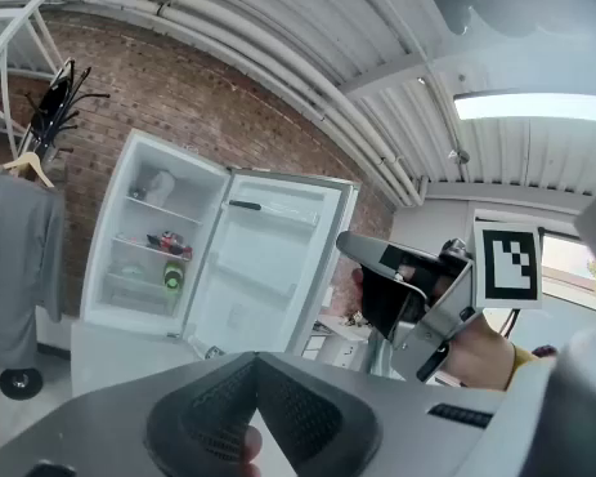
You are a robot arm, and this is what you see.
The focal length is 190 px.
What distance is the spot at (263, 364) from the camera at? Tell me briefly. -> The z-distance from the camera to the spot at (263, 364) is 8.7 centimeters.
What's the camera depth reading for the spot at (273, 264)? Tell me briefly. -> The spot at (273, 264) sits 62.9 centimeters from the camera.
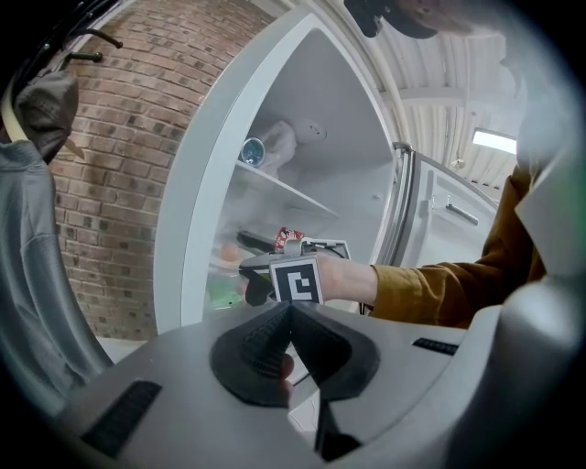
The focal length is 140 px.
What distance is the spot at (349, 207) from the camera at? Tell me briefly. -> The z-distance from the camera to the spot at (349, 207) is 44.6 centimeters.
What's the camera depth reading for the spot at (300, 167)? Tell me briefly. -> The spot at (300, 167) sits 60.8 centimeters from the camera.
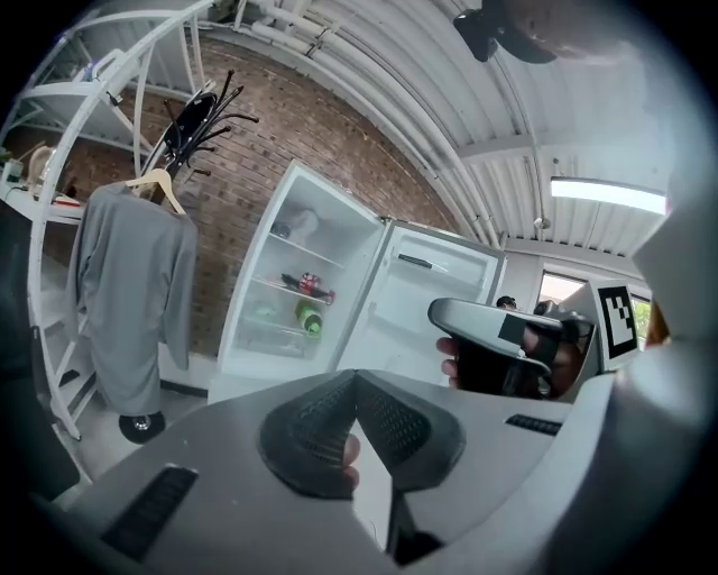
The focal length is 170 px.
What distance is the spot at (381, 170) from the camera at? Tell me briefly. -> The z-distance from the camera to the spot at (381, 170) is 128.2 centimeters.
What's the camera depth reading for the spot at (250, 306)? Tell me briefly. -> The spot at (250, 306) sits 82.7 centimeters from the camera.
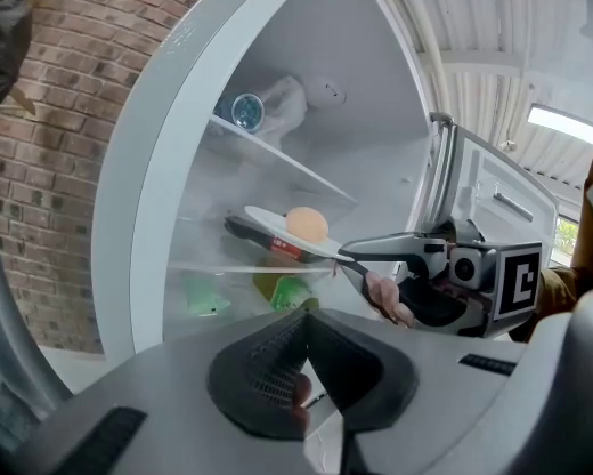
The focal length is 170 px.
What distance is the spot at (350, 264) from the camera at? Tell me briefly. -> The z-distance from the camera to the spot at (350, 264) is 16.5 centimeters.
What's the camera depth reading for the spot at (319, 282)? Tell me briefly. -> The spot at (319, 282) sits 49.6 centimeters from the camera.
